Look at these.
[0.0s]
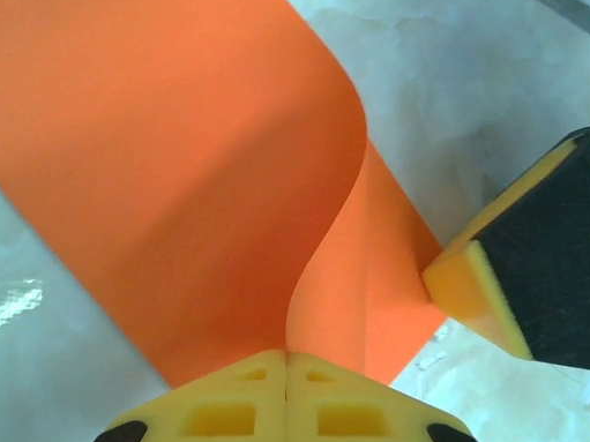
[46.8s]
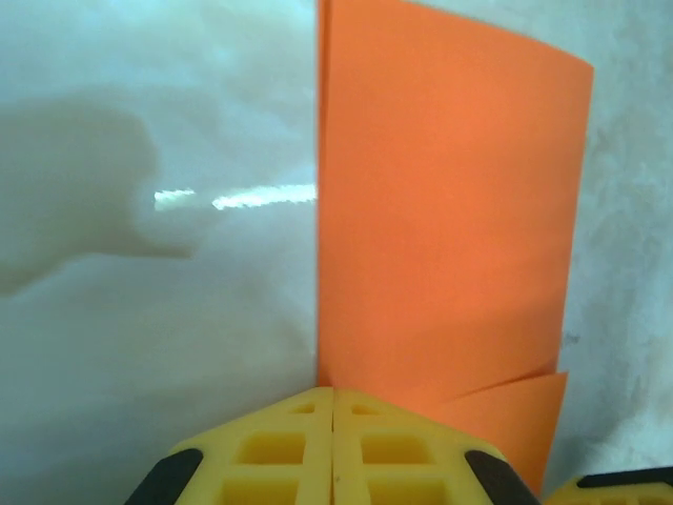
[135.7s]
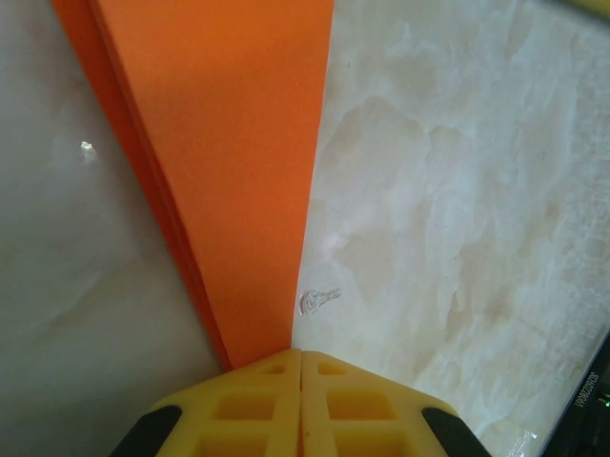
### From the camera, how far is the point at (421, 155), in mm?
115

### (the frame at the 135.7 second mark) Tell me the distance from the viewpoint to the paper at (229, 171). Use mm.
69

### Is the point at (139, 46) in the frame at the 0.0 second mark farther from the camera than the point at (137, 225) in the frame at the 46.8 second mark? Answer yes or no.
Yes.

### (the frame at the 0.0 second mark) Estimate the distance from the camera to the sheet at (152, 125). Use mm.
124

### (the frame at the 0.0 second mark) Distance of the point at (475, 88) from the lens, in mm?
172

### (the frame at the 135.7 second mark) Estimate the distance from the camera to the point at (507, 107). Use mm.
147

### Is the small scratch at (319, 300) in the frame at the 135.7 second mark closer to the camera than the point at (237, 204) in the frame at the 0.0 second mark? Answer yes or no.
Yes.

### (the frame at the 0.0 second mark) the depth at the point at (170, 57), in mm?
127

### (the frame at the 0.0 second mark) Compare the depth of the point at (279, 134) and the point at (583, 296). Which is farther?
point at (279, 134)

